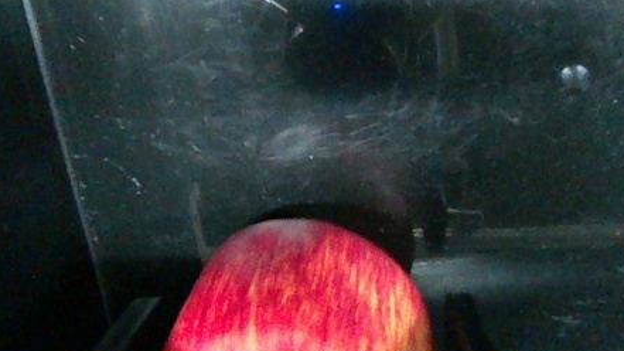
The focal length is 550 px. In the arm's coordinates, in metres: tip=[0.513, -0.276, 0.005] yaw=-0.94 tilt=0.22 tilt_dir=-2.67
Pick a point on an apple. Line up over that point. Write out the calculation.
Apple: at (300, 337)
Spot straight below the gripper: (309, 294)
Error right in the picture ≈ 0.004 m
Error up in the picture ≈ 0.024 m, after correcting for the viewing angle (in raw pixels, the point is below the landing spot)
Picture right, in the arm's axes = (cos(yaw), sin(yaw)) = (cos(-0.94), sin(-0.94)) = (0.590, -0.808)
Picture up, in the arm's axes = (-sin(yaw), cos(yaw)) = (0.808, 0.590)
Move = error right * picture right + error up * picture up = 0.004 * (0.590, -0.808) + 0.024 * (0.808, 0.590) = (0.022, 0.011) m
Goal = tip + move = (0.513, -0.276) + (0.022, 0.011) = (0.535, -0.265) m
Distance to move = sqrt(0.022^2 + 0.011^2) = 0.025 m
Already lined up (within 0.02 m)? 0.025 >= 0.02, so no
